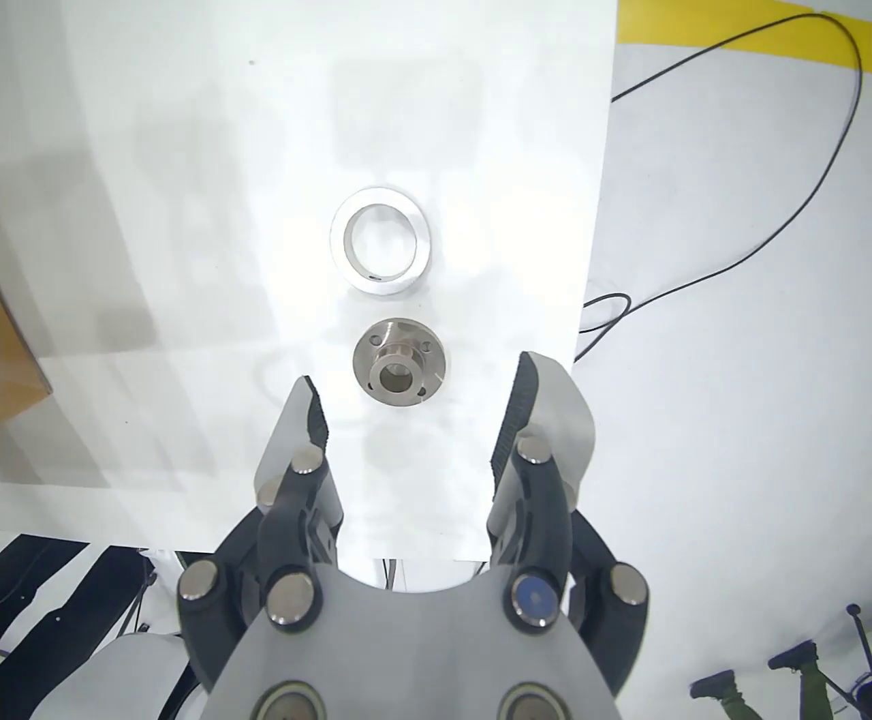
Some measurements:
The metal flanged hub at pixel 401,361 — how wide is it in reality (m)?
around 0.056m
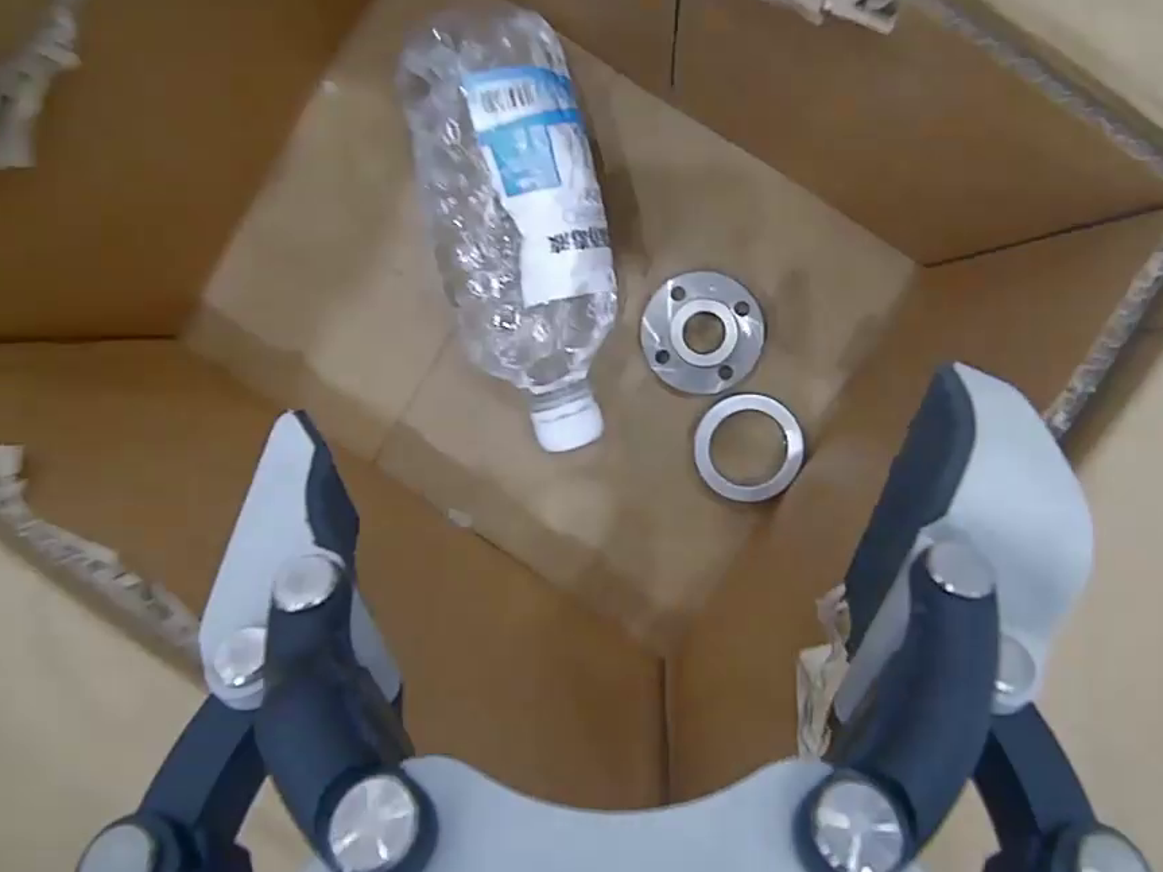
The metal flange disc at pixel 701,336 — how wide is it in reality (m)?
around 0.058m
